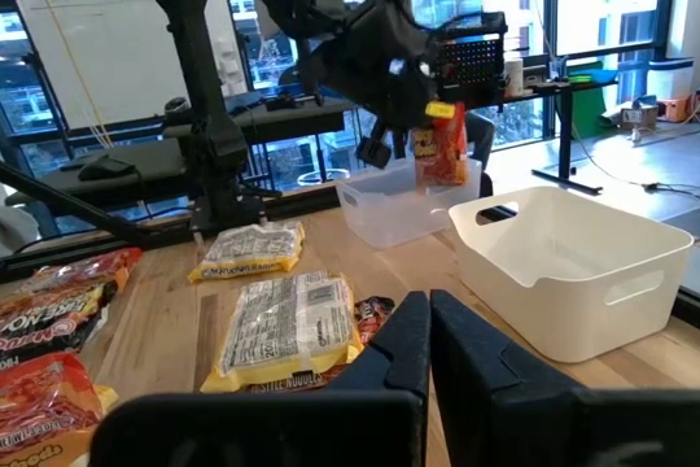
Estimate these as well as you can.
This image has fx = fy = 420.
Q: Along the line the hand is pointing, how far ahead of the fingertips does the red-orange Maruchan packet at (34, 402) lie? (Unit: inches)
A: Around 4.6 inches to go.
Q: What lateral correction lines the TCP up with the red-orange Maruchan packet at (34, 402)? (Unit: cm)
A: My estimate is 24.1 centimeters to the left.
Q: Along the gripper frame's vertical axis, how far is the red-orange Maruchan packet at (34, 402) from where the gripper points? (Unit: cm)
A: You'd move 14.0 centimeters down.
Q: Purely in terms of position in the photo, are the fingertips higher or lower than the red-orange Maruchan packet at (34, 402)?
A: The fingertips are higher in the photo.
